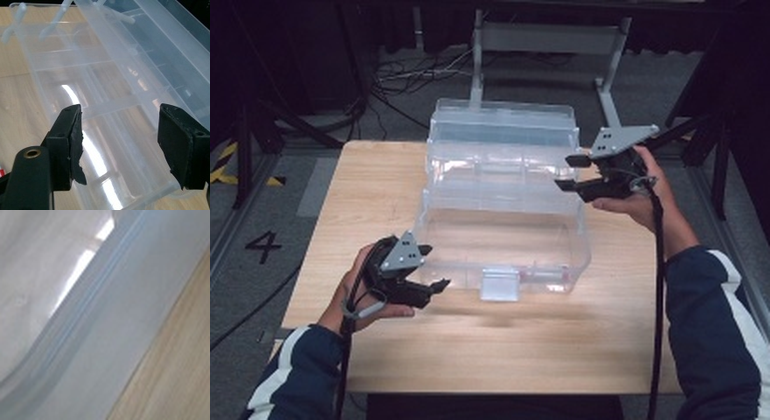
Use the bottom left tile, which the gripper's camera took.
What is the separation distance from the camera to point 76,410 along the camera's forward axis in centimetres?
19.8

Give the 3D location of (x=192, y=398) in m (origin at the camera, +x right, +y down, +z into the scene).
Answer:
(0.038, 0.036, 0.196)

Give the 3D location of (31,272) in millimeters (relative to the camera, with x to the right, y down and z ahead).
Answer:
(-40, -23, 236)

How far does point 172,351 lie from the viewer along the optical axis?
0.678 ft

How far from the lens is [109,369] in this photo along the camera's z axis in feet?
0.674

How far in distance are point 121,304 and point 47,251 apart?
0.053 metres

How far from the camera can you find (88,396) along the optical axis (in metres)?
0.200

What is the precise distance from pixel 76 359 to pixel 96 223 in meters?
0.082

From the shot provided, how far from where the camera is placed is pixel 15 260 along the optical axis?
0.240 meters

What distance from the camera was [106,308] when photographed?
0.725 ft

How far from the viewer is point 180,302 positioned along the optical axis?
218mm

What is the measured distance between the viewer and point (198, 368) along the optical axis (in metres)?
0.202

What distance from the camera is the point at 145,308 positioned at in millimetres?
219

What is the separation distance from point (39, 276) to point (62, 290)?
0.015 meters

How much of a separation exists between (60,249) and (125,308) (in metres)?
0.052

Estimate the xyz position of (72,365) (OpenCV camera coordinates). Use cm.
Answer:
(-1.5, 2.3, 20.8)
